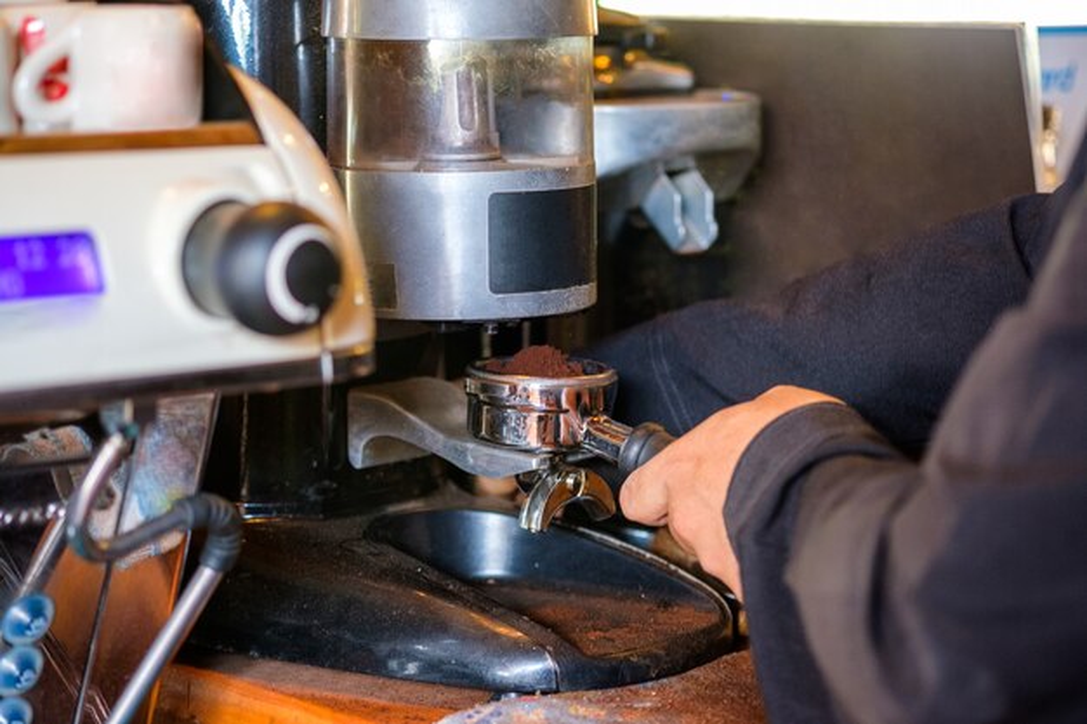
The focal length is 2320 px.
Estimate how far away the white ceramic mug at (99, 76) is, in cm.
79.3
